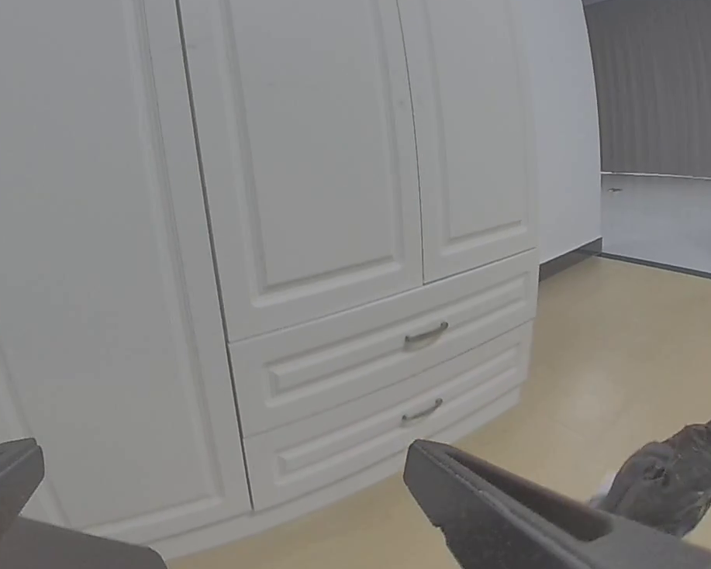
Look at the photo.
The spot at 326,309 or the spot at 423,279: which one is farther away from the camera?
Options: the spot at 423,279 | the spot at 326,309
the spot at 423,279
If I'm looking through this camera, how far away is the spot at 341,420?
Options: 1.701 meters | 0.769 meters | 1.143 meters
0.769 meters
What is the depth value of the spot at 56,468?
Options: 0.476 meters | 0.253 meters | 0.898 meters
0.476 meters
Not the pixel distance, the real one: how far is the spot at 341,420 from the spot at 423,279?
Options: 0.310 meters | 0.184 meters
0.310 meters
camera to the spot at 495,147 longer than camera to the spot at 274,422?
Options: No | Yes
Yes
